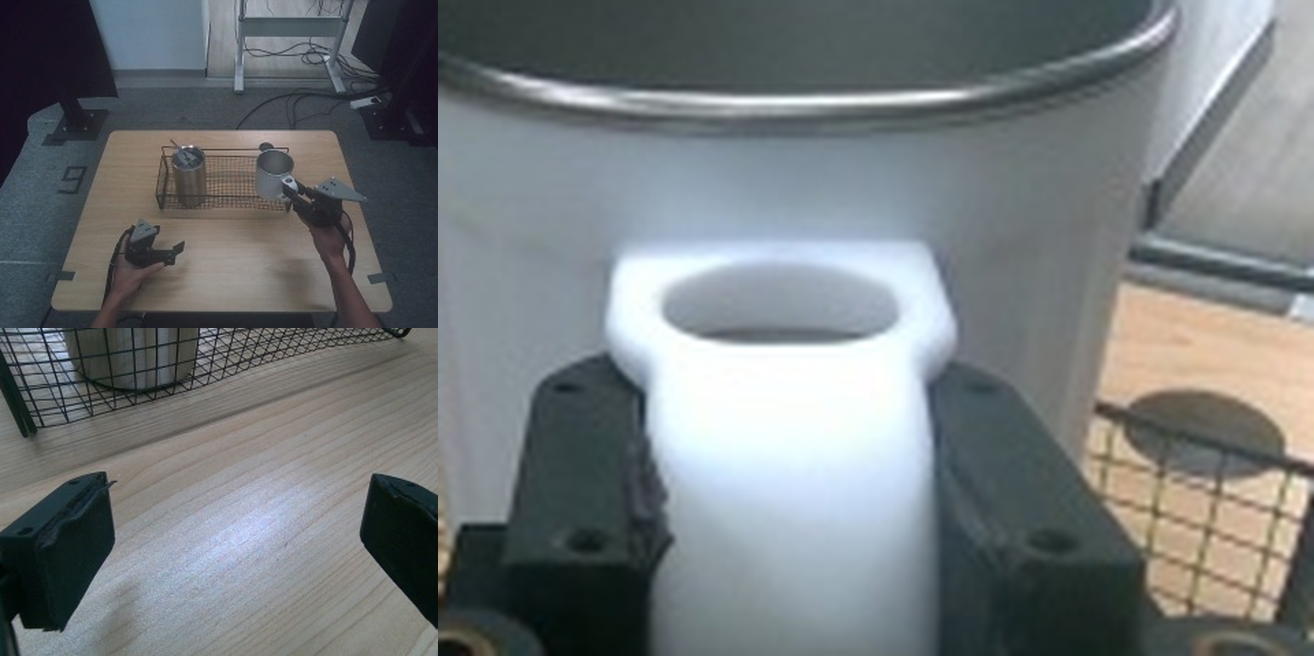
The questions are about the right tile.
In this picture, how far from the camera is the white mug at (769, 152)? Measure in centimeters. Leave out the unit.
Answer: 9.3
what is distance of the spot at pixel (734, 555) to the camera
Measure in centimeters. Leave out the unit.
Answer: 7.7
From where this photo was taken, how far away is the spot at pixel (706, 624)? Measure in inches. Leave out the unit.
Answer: 3.0
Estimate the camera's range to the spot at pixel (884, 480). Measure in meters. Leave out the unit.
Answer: 0.081
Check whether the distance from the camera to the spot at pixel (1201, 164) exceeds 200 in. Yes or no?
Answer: No.
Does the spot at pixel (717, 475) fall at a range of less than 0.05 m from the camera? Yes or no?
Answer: No.
